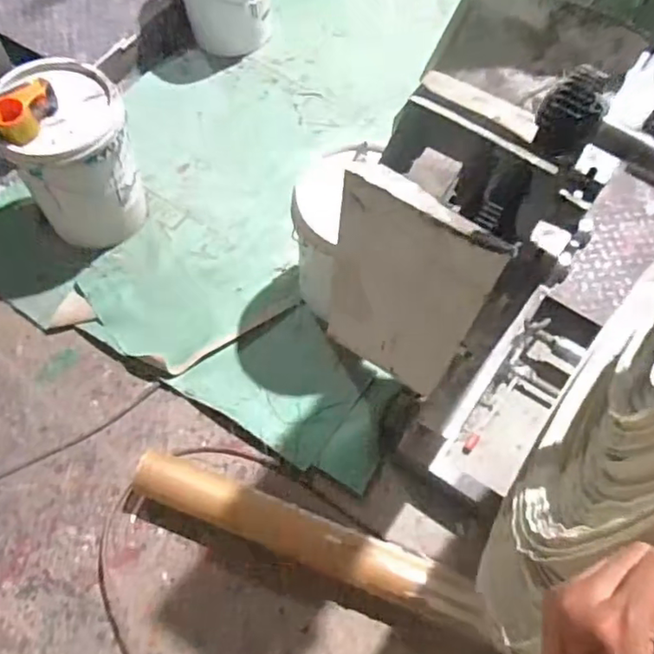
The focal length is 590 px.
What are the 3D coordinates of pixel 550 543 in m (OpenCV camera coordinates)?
(0.187, 0.183, 0.493)

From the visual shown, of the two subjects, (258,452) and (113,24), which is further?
(113,24)

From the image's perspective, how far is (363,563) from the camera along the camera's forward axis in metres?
1.173

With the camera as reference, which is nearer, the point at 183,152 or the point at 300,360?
the point at 300,360

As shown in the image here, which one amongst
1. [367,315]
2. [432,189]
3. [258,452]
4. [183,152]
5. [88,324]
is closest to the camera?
[432,189]

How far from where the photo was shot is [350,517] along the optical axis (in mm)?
1378

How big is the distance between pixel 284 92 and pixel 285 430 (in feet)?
3.883

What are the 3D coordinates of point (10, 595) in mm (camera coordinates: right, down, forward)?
(-696, 591, 1246)

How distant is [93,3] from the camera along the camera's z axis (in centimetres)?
207.9

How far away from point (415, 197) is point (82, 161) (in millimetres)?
987

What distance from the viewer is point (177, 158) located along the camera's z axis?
187.5 centimetres

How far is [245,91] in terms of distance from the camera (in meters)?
2.023

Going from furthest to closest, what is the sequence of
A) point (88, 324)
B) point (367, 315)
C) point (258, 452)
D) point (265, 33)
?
point (265, 33) → point (88, 324) → point (258, 452) → point (367, 315)

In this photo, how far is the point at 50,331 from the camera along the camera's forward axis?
5.177 ft

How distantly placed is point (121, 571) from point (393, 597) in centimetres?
59.8

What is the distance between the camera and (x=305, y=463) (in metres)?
1.410

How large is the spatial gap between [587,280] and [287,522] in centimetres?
98.2

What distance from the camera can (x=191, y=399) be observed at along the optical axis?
1.475m

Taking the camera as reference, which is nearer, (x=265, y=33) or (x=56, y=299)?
(x=56, y=299)

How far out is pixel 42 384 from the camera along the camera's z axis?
1.475 metres

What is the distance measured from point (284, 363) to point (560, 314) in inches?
28.41

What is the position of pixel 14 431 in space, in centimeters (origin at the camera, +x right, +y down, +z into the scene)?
(-76.0, 25.6, 139.9)

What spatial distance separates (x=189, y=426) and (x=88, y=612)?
460 millimetres
